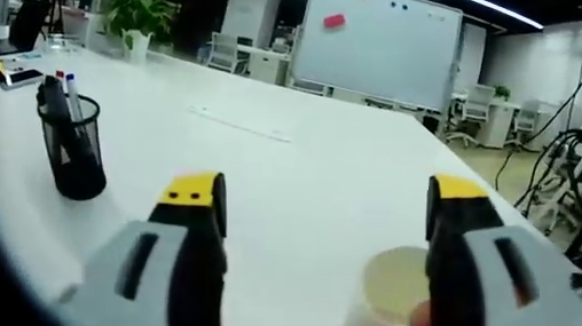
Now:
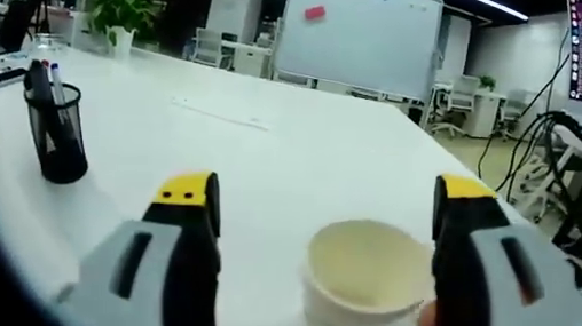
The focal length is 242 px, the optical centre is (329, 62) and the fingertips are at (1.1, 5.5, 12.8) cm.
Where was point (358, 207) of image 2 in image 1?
[370, 219]
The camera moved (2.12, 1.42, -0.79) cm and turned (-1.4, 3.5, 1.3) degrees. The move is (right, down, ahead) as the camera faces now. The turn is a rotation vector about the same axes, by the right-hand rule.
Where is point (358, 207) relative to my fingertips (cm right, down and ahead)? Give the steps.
Match in image 1: (370, 219)
Lens distortion: too large to triangulate
Depth ≈ 27.7 cm
Right of the camera ≈ 3.8 cm
Down from the camera ≈ 19.3 cm
Offset = (right, down, depth) − fingertips = (3.8, 19.3, 27.7) − (1.1, 5.5, 12.8) = (2.7, 13.8, 14.9) cm
If I closed now, would that point be between the fingertips? no
